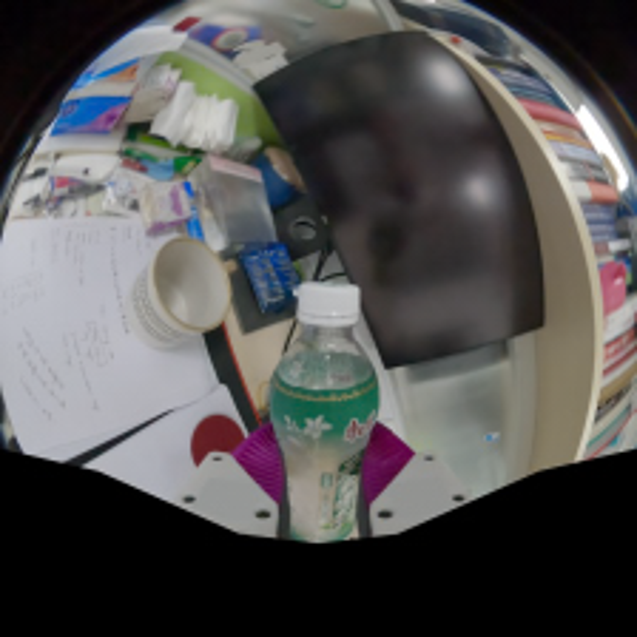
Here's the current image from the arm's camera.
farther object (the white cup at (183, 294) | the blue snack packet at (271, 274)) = The blue snack packet.
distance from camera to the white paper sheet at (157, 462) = 17.3cm.
